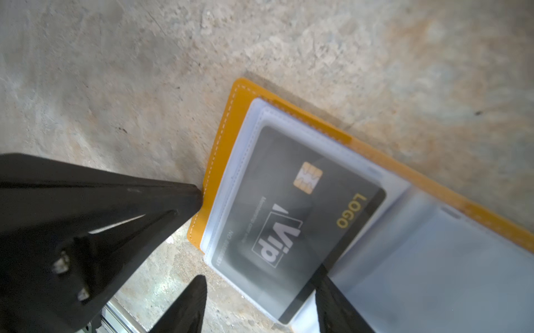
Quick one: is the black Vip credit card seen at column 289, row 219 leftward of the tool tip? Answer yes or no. no
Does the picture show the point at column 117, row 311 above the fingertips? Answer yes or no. No.
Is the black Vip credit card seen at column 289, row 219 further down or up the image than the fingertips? Up.
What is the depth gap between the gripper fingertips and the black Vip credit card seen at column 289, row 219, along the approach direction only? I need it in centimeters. Approximately 0.8 cm.
